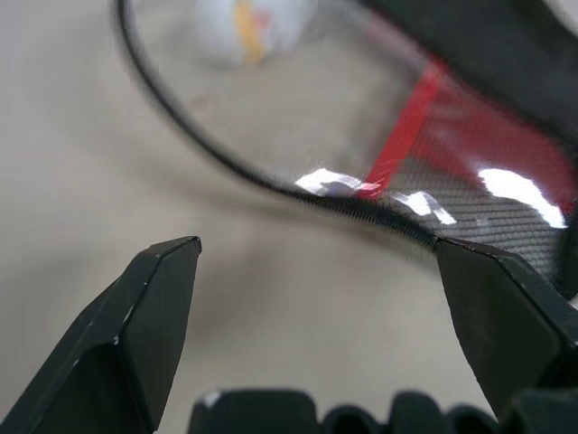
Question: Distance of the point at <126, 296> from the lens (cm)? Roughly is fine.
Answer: 7 cm

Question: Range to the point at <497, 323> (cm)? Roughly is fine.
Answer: 7 cm

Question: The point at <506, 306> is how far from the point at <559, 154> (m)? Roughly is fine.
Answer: 0.17 m

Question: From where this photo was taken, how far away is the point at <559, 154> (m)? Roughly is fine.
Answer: 0.20 m

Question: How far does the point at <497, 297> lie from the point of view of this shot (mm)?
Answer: 74 mm

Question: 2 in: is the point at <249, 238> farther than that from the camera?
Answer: Yep

